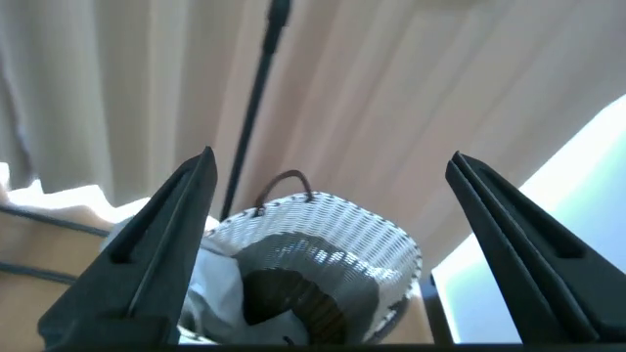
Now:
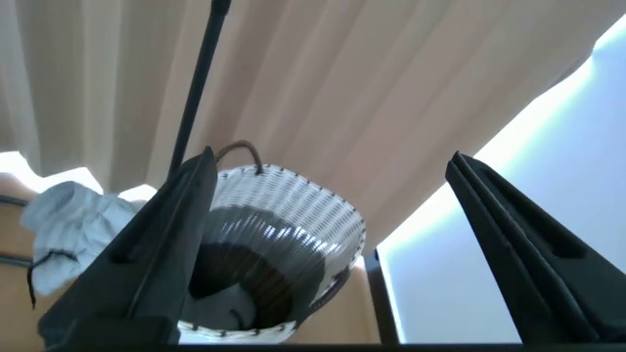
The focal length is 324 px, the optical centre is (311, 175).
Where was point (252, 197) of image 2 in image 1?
[303, 224]
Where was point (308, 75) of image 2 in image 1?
[354, 103]
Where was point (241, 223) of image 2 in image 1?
[292, 250]
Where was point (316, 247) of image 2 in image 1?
[368, 274]
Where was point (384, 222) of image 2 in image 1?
[439, 248]
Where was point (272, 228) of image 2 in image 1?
[322, 254]
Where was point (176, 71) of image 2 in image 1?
[230, 107]
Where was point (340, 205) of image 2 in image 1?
[392, 231]
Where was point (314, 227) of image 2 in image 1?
[366, 253]
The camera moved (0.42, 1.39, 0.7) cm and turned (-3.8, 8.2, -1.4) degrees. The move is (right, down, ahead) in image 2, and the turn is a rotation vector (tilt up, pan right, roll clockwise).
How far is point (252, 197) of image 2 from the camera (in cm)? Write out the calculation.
Match in image 1: (303, 224)
Lens distortion: small
Corrected for the turn = (303, 224) rotated by (3.8, -8.2, 1.4) degrees = (255, 202)
Shift in y = 202 − 197 = 5 px, too small to triangulate
Estimated depth ≈ 75.6 cm
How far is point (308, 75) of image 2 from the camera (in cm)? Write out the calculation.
Match in image 1: (354, 103)
Lens distortion: small
Corrected for the turn = (354, 103) rotated by (3.8, -8.2, 1.4) degrees = (310, 81)
Shift in y = 81 − 75 = 6 px, too small to triangulate
Estimated depth ≈ 83.4 cm
